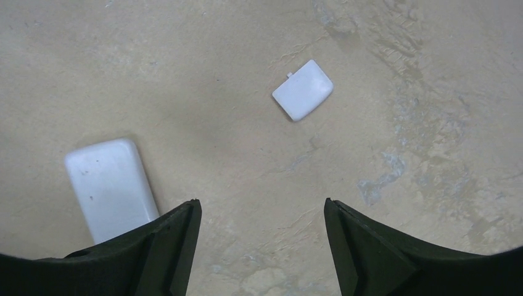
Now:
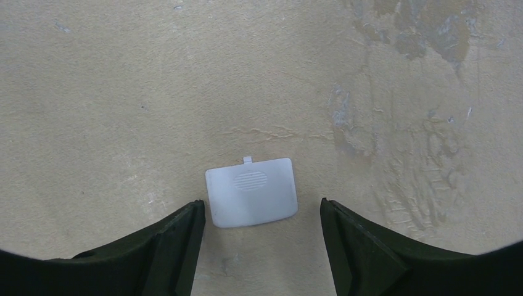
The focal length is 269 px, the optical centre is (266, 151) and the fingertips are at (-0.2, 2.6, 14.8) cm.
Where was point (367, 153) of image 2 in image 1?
[353, 30]
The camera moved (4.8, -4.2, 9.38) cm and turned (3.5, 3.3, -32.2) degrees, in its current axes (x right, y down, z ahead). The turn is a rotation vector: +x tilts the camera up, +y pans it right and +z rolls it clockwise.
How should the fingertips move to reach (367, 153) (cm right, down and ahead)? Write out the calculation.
In image 1: (353, 30)
Lens distortion: small
Without the rotation = (353, 30) rotated by (-3.5, -3.3, 32.2) degrees = (380, 108)
Parallax in y = 108 - 153 = -45 px
Pixels from centre = 108 - 151 = -43 px
Depth = (focal length × move down - pixels from centre × move ahead) / parallax = (269 × (-4.2) - (-43) × 9.38) / (-45) = (-1129.8 - (-403.34)) / (-45) = -726.46 / (-45) = 16.1 cm
Right of the camera = (x - centre x) × depth / focal length = (367 - 266) × 16.1 / 269 = 6.0 cm
Down from the camera = (y - centre y) × depth / focal length = (153 - 151) × 16.1 / 269 = 0.1 cm
Offset = (right, down, depth) - fingertips = (6.0, 0.1, 16.1) - (-0.2, 2.6, 14.8) = (6.2, -2.5, 1.3) cm
Between the fingers? no
